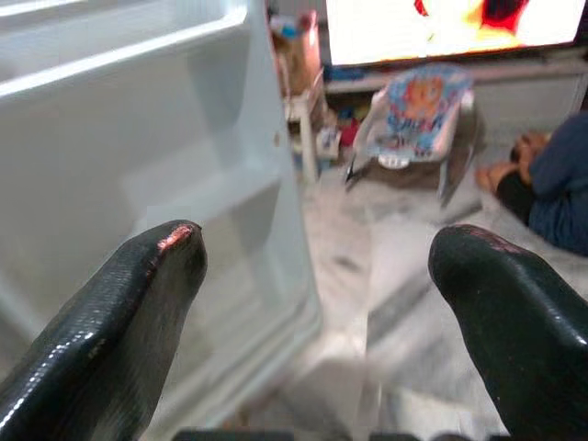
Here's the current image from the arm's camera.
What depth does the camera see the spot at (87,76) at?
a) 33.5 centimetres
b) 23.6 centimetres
a
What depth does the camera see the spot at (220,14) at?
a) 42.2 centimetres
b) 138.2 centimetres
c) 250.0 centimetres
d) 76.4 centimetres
a
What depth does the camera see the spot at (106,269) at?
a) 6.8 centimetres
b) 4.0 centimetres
a
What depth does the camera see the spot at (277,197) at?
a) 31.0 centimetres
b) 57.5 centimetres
b
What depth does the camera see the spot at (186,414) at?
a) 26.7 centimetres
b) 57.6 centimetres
b
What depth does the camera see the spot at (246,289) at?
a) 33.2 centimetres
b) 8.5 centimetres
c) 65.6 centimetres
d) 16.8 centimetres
c
